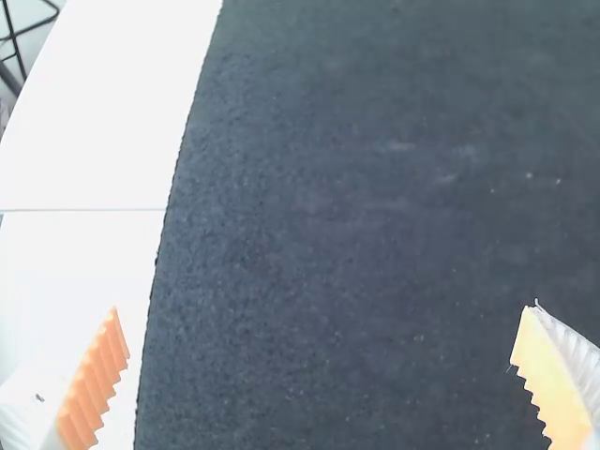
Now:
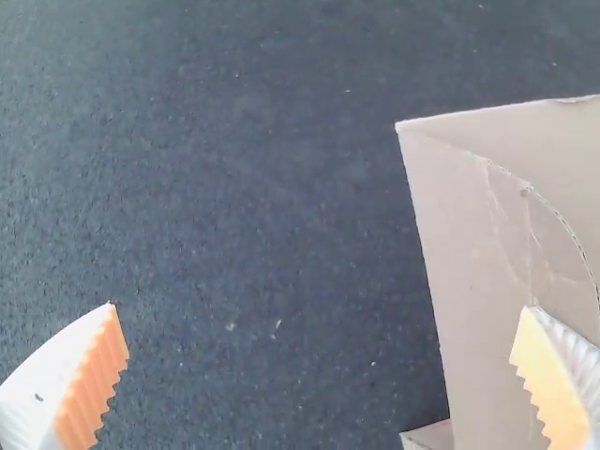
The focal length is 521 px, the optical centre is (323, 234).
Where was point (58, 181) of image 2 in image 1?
[405, 62]
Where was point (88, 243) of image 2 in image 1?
[430, 103]
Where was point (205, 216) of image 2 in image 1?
[516, 110]
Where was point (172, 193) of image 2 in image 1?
[494, 91]
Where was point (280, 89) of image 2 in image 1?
[560, 57]
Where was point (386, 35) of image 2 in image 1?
out of view
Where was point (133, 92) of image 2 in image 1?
[464, 28]
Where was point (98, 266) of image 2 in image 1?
[437, 118]
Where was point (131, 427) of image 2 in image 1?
[443, 226]
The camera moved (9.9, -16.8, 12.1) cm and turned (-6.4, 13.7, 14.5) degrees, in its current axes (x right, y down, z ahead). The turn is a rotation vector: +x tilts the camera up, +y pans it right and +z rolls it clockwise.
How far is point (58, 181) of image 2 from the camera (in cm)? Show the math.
Same point in image 1: (405, 62)
Lens distortion: too large to triangulate
Estimated depth ~ 29.8 cm
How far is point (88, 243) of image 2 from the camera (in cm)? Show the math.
Same point in image 1: (430, 103)
Lens distortion: too large to triangulate
Estimated depth ~ 28.8 cm
